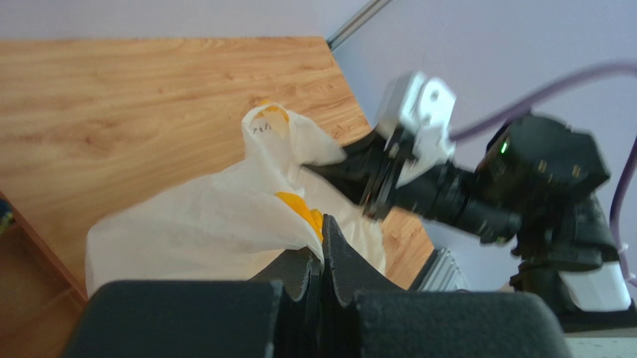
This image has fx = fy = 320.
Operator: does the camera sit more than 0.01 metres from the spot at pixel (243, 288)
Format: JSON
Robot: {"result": true}
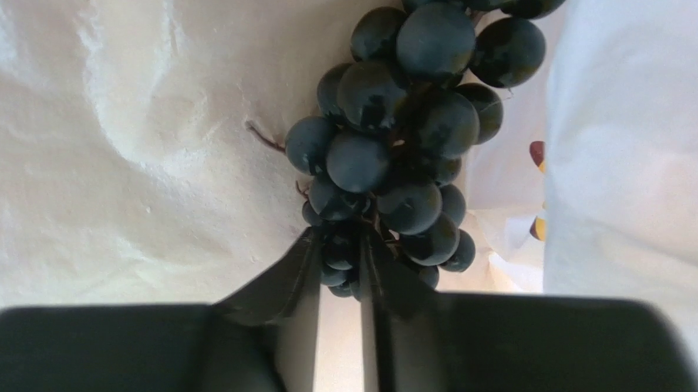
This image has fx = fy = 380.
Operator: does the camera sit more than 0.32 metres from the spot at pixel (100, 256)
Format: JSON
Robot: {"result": false}
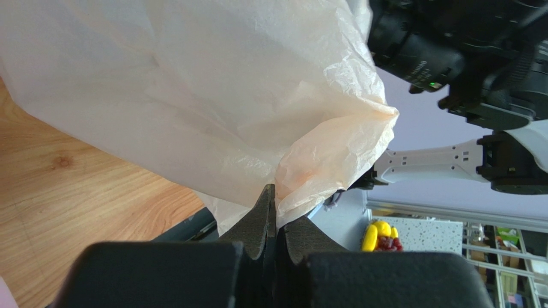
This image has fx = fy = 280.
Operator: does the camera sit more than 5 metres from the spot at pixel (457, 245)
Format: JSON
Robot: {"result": false}
